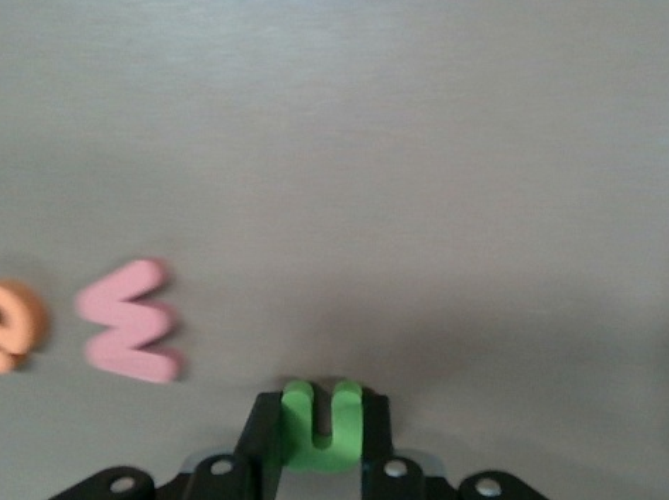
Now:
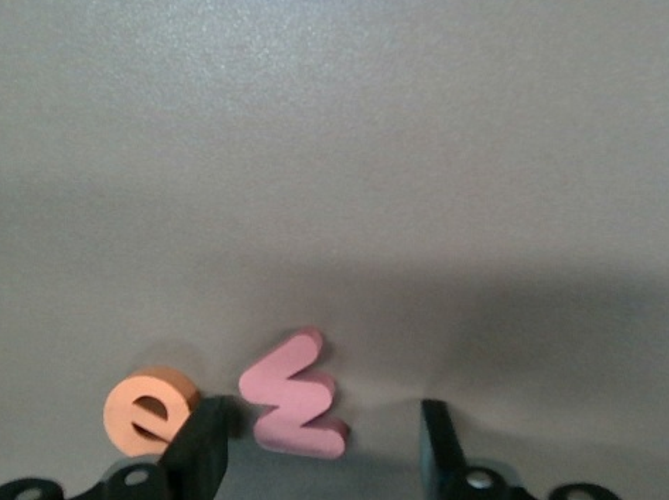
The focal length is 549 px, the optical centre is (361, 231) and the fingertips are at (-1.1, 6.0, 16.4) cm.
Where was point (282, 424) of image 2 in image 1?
[112, 344]
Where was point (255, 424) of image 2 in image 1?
[86, 341]
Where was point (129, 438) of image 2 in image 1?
out of view
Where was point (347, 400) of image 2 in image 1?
[185, 331]
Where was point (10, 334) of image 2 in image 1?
out of view
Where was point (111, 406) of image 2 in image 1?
out of view
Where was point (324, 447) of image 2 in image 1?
[152, 370]
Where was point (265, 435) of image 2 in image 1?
[94, 353]
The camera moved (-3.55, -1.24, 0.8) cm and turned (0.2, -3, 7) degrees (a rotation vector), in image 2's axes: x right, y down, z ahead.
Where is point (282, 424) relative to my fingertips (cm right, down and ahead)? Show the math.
In image 1: (112, 344)
Lens distortion: small
Corrected for the turn = (112, 344) rotated by (-0.2, 3, -7) degrees = (161, 371)
Shift in x = 161 - 282 = -121 px
Pixels from centre = 161 - 361 = -200 px
Depth = (focal length * move right - pixels from centre * move ahead) / shift = (549 * (-3.55) - (-200) * 0.8) / (-121) = (-1948.95 - (-160)) / (-121) = -1788.95 / (-121) = 14.8 cm
Right of the camera = (x - centre x) * depth / focal length = (282 - 361) * 14.8 / 549 = -2.1 cm
Down from the camera = (y - centre y) * depth / focal length = (424 - 231) * 14.8 / 549 = 5.2 cm
From the fingertips = (right, down, depth) - fingertips = (-2.1, 5.2, 14.8) - (-1.1, 6.0, 16.4) = (-1.0, -0.8, -1.6) cm
Between the fingers? yes
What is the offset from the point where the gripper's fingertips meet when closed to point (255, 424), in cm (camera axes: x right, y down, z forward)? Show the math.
In image 1: (86, 341)
Lens distortion: small
Corrected for the turn = (86, 341) rotated by (-0.2, 3, -7) degrees = (136, 371)
Shift in x = 136 - 255 = -119 px
Pixels from centre = 136 - 361 = -225 px
Depth = (focal length * move right - pixels from centre * move ahead) / shift = (549 * (-3.55) - (-225) * 0.8) / (-119) = (-1948.95 - (-180)) / (-119) = -1768.95 / (-119) = 14.9 cm
Right of the camera = (x - centre x) * depth / focal length = (255 - 361) * 14.9 / 549 = -2.9 cm
Down from the camera = (y - centre y) * depth / focal length = (424 - 231) * 14.9 / 549 = 5.2 cm
From the fingertips = (right, down, depth) - fingertips = (-2.9, 5.2, 14.9) - (-1.1, 6.0, 16.4) = (-1.8, -0.8, -1.5) cm
Between the fingers? yes
